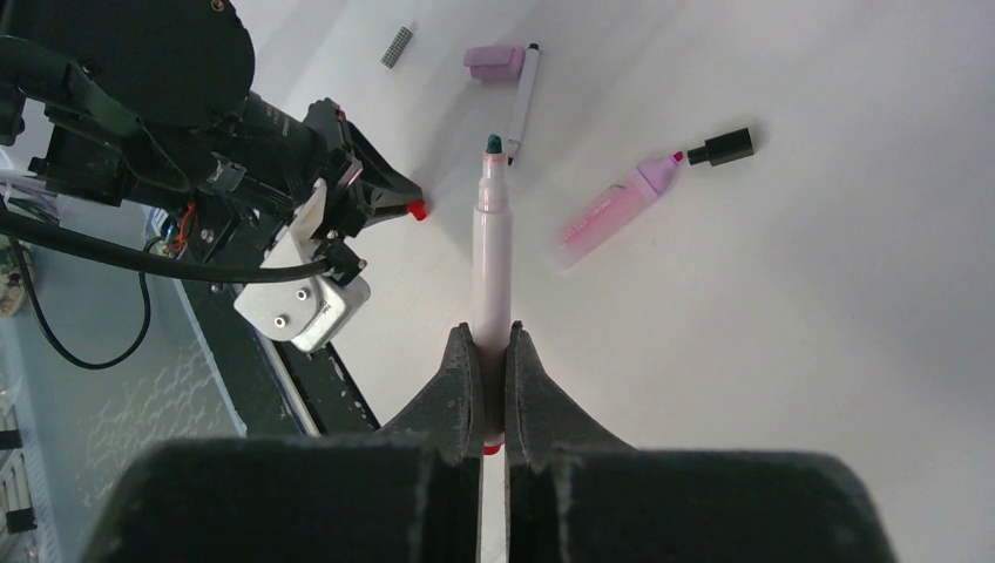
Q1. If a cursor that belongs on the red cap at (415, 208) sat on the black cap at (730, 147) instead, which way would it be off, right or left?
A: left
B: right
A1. B

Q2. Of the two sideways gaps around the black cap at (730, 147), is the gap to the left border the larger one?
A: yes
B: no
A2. A

